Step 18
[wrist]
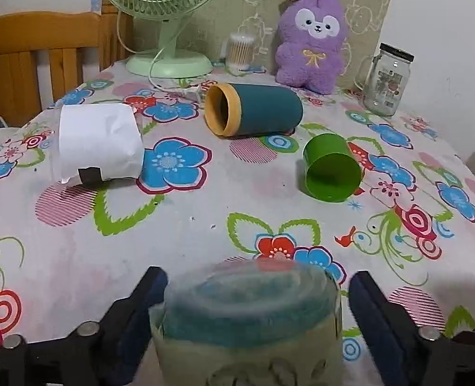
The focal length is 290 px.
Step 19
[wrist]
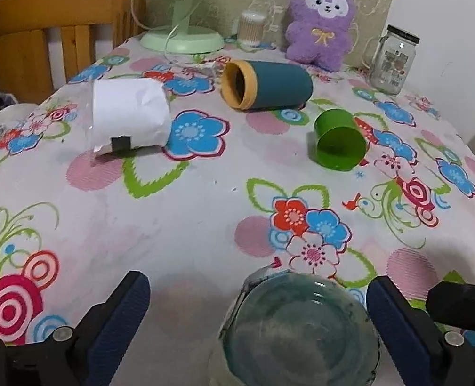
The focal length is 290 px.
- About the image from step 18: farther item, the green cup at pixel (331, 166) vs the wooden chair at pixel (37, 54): wooden chair
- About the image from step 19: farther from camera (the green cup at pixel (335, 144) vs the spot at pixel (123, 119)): green cup at pixel (335, 144)
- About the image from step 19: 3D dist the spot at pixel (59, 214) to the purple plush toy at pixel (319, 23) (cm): 54.1
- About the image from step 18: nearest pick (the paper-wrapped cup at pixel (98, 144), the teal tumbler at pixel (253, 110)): paper-wrapped cup
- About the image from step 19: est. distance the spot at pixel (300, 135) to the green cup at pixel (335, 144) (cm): 4.9
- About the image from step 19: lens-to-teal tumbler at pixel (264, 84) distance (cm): 31.8
